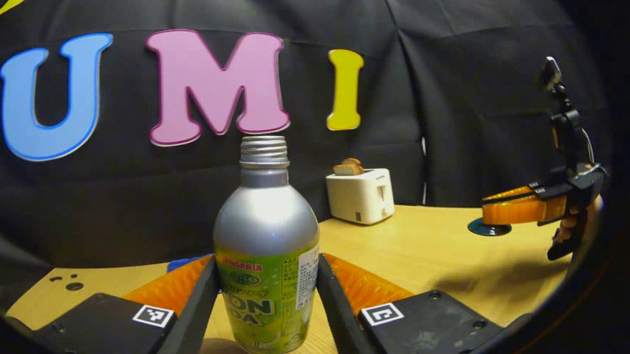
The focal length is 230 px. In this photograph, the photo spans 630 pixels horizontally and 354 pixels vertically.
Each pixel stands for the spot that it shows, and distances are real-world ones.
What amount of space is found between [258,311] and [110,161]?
469mm

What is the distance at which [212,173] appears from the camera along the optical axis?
0.47m

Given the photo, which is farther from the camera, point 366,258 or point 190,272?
point 366,258

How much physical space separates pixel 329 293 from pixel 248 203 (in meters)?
0.07

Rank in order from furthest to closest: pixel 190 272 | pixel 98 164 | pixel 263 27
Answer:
1. pixel 263 27
2. pixel 98 164
3. pixel 190 272

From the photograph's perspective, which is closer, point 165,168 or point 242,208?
point 242,208

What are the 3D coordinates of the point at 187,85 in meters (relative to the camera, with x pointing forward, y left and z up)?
(0.407, 0.268, 0.222)

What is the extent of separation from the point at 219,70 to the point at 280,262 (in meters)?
0.50

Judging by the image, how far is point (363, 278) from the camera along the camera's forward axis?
0.364ft

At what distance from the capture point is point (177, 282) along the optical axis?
9.1 cm

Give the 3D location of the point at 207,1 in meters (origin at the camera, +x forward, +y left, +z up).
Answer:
(0.373, 0.247, 0.504)

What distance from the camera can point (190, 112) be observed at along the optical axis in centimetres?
42.4

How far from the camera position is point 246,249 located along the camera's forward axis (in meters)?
0.10

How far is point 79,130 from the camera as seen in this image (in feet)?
0.93

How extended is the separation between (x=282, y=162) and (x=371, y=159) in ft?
2.00

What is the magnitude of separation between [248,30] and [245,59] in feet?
0.33

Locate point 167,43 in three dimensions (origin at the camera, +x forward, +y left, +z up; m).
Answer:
(0.355, 0.316, 0.337)

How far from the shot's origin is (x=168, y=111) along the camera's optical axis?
0.40 meters

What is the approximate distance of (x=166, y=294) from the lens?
7.8cm

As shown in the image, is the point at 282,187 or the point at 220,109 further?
the point at 220,109

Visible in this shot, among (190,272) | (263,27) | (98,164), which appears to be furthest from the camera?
(263,27)

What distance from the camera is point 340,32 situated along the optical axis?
1.912 ft

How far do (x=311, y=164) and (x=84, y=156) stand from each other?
571 millimetres
